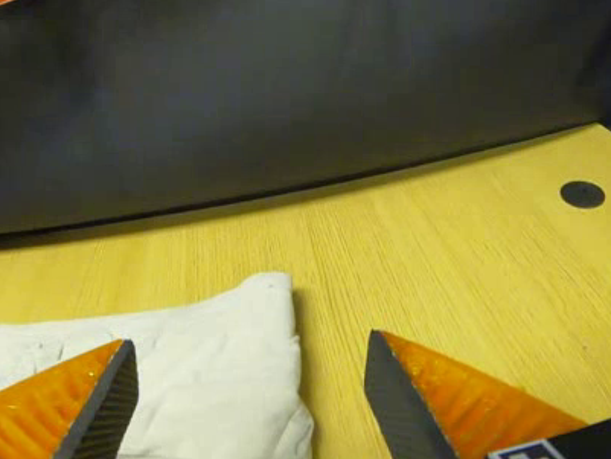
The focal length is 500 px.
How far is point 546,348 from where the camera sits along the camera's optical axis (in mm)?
382

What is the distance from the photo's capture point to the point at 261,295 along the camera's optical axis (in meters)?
0.42

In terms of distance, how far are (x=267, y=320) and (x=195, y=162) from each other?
0.22 meters

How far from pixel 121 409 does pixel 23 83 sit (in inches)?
16.25

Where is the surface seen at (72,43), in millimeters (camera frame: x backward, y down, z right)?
(-388, -192, -217)

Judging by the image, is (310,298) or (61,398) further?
(310,298)

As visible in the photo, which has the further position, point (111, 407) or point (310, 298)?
point (310, 298)

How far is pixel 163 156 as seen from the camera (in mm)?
496

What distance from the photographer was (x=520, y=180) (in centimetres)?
57.3

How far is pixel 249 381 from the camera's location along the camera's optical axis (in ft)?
1.17

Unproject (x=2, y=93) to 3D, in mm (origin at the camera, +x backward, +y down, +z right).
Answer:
(-403, -144, -303)

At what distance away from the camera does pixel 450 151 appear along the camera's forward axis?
579 mm

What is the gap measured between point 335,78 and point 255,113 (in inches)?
3.63

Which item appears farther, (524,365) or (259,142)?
(259,142)

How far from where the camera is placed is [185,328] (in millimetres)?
426

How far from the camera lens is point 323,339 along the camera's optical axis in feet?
1.41

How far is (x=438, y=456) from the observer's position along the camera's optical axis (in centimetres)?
9.7

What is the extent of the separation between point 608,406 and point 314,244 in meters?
0.36

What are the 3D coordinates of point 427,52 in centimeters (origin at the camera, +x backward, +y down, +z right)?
(-47.3, -20.4, 13.3)

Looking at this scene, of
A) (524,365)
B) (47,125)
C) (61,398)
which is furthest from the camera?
(47,125)

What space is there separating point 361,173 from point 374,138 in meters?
0.08

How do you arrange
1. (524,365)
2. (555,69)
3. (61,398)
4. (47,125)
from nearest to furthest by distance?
1. (61,398)
2. (524,365)
3. (47,125)
4. (555,69)

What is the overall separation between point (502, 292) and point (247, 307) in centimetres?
23.8
